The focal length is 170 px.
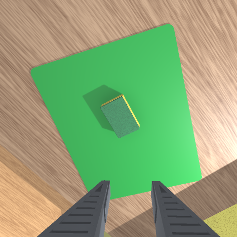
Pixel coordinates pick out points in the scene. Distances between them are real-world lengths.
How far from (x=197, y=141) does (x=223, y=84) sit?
15.5cm

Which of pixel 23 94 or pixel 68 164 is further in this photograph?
pixel 68 164

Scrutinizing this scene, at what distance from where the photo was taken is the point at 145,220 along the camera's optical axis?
55.7 centimetres

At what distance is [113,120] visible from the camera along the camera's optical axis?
41.0 cm

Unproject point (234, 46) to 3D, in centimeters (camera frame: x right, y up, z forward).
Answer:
(24.7, 15.4, 35.4)

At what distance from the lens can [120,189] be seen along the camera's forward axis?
51.7 centimetres

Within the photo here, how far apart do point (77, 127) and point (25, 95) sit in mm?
143

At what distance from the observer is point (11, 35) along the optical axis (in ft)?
1.289

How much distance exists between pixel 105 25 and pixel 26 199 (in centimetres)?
65.6

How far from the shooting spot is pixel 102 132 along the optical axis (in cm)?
45.4

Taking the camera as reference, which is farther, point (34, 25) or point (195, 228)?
point (34, 25)

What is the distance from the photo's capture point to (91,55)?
1.276 feet

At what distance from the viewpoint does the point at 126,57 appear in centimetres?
38.2

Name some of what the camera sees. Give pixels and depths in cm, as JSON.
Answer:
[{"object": "sponge", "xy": [120, 116], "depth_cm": 40.5}]

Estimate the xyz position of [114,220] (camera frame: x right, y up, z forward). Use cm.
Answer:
(-1.3, -33.0, 56.8)

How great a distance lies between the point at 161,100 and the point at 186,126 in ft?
0.310

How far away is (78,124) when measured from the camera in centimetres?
45.2

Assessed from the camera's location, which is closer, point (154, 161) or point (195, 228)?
point (195, 228)
